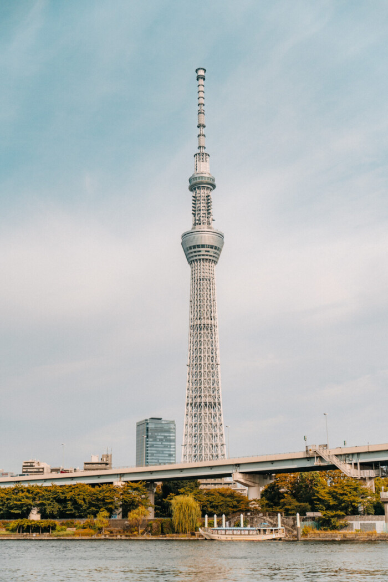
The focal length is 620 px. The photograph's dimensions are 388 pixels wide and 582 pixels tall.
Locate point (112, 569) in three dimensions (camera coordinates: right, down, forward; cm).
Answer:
(-797, 2734, 6103)

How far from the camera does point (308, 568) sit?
59125 mm

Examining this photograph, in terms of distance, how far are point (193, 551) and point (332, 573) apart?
1070 inches

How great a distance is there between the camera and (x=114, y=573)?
5800 centimetres

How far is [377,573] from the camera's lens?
53.5 m

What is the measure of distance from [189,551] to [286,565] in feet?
63.6

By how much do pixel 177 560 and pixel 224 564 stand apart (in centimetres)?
652

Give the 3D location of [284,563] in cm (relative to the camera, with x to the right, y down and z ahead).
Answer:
(927, 2792, 6359)

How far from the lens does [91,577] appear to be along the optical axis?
54688 mm

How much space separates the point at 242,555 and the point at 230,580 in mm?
23178

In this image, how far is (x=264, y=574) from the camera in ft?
182

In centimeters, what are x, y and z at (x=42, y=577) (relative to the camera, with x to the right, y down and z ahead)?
(-1353, 2556, 5550)

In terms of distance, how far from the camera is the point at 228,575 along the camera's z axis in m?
55.1

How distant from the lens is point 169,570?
194 ft

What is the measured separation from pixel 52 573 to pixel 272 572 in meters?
20.5

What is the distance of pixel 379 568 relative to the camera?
5659 cm

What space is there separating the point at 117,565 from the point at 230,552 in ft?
61.2

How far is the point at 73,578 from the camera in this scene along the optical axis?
54.4m
